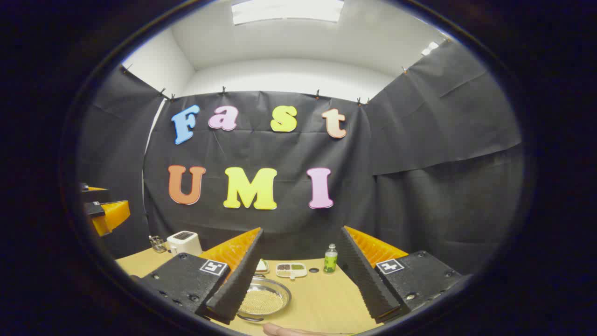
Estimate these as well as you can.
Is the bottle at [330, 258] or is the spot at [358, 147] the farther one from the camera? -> the spot at [358, 147]
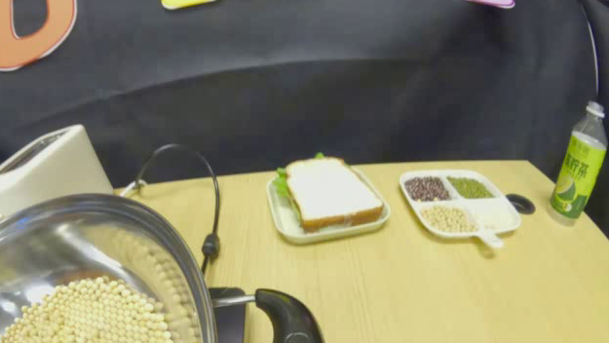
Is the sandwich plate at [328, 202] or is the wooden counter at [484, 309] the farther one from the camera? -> the sandwich plate
